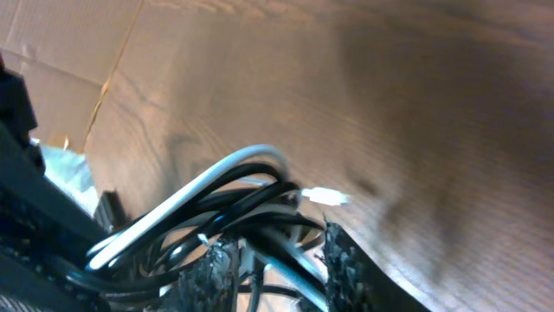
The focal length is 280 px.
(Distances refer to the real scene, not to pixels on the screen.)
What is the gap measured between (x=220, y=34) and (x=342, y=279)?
1.358ft

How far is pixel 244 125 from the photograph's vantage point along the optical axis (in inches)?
12.66

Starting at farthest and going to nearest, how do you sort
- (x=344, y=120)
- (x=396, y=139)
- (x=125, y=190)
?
1. (x=125, y=190)
2. (x=344, y=120)
3. (x=396, y=139)

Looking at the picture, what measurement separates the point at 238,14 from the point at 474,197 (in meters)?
0.358

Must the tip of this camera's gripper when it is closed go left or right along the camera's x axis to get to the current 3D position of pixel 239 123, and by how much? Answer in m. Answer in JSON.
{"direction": "left", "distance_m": 0.041}

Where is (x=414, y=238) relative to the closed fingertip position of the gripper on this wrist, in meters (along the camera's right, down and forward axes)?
(0.089, 0.018, 0.083)

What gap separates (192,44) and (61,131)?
1.838 feet

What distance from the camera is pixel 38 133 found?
747mm

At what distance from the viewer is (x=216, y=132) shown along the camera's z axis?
0.357m

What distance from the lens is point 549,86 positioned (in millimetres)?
151

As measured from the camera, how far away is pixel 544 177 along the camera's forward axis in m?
0.143

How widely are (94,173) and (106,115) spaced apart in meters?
0.154

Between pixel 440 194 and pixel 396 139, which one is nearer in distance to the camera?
pixel 440 194

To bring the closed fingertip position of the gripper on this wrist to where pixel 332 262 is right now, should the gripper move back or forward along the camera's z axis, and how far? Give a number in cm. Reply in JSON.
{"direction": "back", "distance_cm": 1.9}

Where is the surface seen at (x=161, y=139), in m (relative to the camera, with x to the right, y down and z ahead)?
(-0.186, -0.026, 0.462)

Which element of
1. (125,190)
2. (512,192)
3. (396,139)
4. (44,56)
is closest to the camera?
(512,192)

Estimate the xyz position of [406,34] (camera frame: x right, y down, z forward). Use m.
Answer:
(0.101, -0.092, 0.213)

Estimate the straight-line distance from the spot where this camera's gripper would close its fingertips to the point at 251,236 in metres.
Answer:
0.017

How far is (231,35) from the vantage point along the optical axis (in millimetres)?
388

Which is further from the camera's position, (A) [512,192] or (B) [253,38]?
(B) [253,38]

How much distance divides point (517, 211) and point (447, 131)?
58 millimetres

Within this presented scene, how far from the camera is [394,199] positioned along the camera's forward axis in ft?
0.627

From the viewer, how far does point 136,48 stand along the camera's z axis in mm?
681

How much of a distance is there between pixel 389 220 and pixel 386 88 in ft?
0.323

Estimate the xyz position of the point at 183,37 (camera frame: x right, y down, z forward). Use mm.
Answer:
(-164, -211, 503)

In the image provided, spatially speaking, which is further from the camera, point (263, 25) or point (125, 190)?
point (125, 190)

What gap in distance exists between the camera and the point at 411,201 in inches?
7.21
